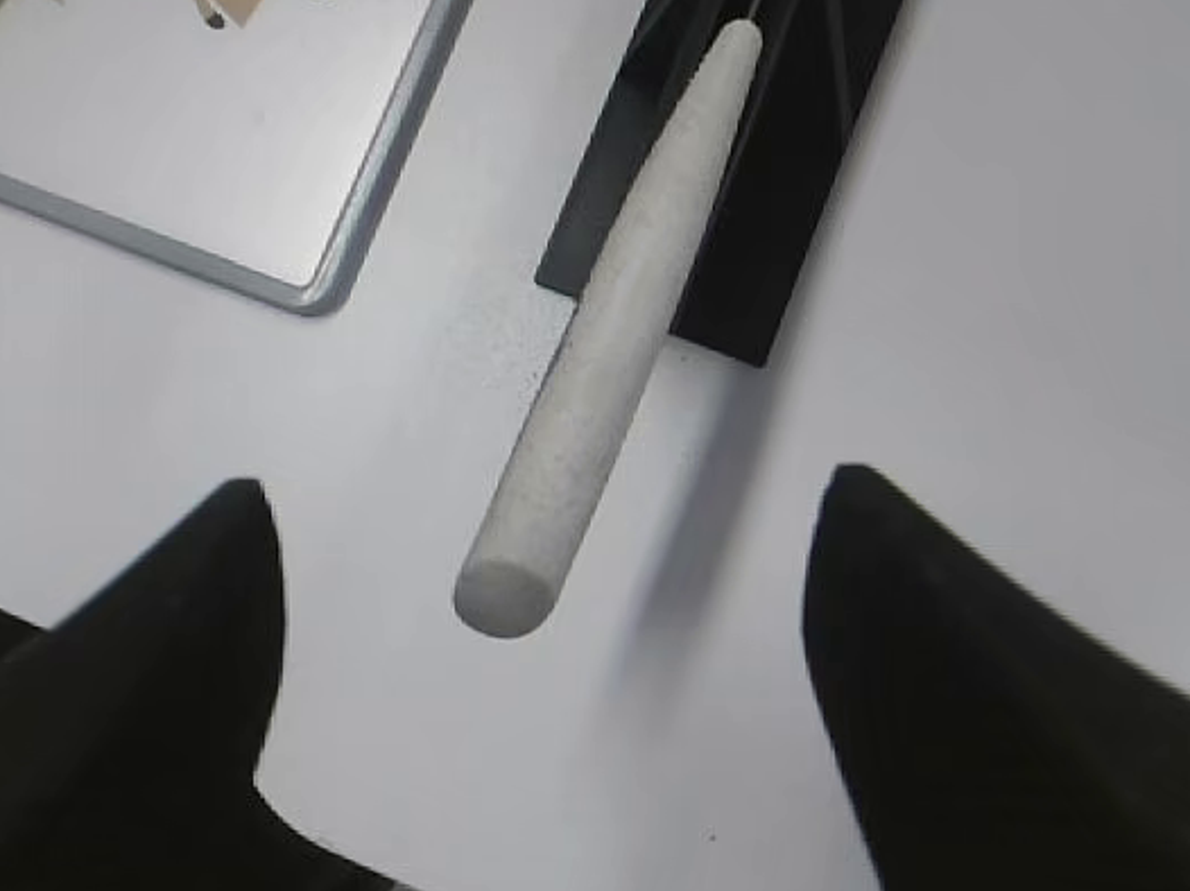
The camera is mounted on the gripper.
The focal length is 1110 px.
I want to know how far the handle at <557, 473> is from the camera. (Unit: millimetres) 205
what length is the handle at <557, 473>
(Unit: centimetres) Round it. 13
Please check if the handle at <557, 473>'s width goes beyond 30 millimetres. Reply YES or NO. NO
